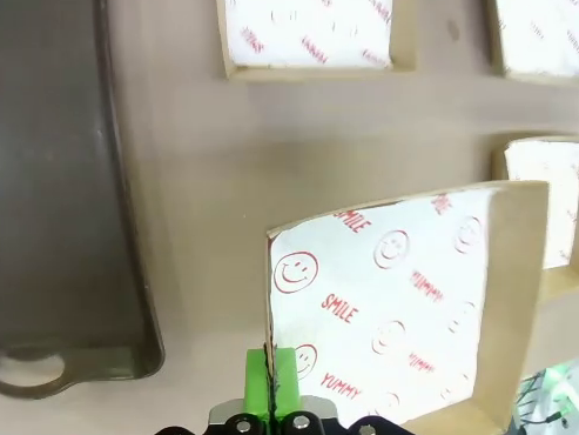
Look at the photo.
> Which one is farther, camera-wise: the spot at pixel x=468, y=232 or the spot at pixel x=396, y=140? Use a full sentence.
Of the spot at pixel x=468, y=232 and the spot at pixel x=396, y=140, the one with the larger depth is the spot at pixel x=396, y=140.
> Estimate how far from the lens the spot at pixel x=558, y=71 is. Use a full sentence.
The camera depth at the spot at pixel x=558, y=71 is 31.1 cm.
> How far from the spot at pixel x=558, y=71 is the spot at pixel x=396, y=140? Use a full sentence.
Measured in 3D, the distance from the spot at pixel x=396, y=140 to the spot at pixel x=558, y=71 is 17.3 cm.
> Tell me the distance from the viewpoint to the spot at pixel x=94, y=283. Use a full sentence.
Seen from the camera, the spot at pixel x=94, y=283 lies at a depth of 31.5 cm.
> please estimate depth for the spot at pixel x=184, y=390
Use a full sentence.
The depth of the spot at pixel x=184, y=390 is 35.8 cm.
> Which one is closer to the lens, the spot at pixel x=224, y=374 or the spot at pixel x=411, y=396, in this image? Use a full sentence.
Between the spot at pixel x=224, y=374 and the spot at pixel x=411, y=396, the one closer to the camera is the spot at pixel x=411, y=396.
